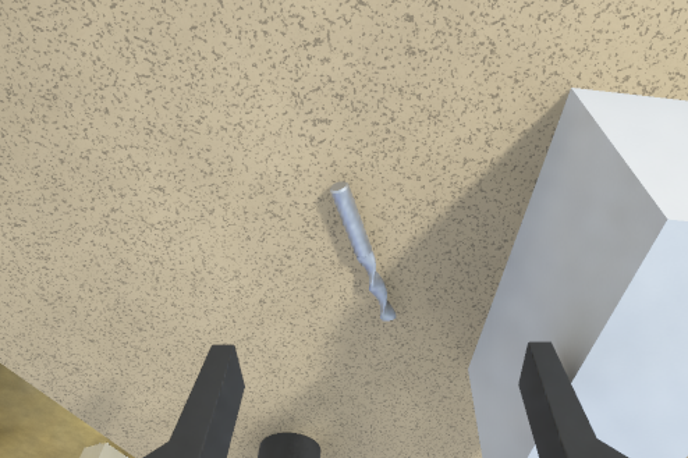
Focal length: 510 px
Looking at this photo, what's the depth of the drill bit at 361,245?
Somewhere near 176mm.

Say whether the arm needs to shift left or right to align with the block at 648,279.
That's right.

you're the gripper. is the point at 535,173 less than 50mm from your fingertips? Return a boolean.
false

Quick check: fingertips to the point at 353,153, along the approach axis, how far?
That'd be 56mm.

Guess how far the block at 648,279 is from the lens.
The block at 648,279 sits about 107mm away.

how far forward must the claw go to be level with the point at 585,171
Still 28mm.

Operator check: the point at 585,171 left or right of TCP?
Right for the point at 585,171.

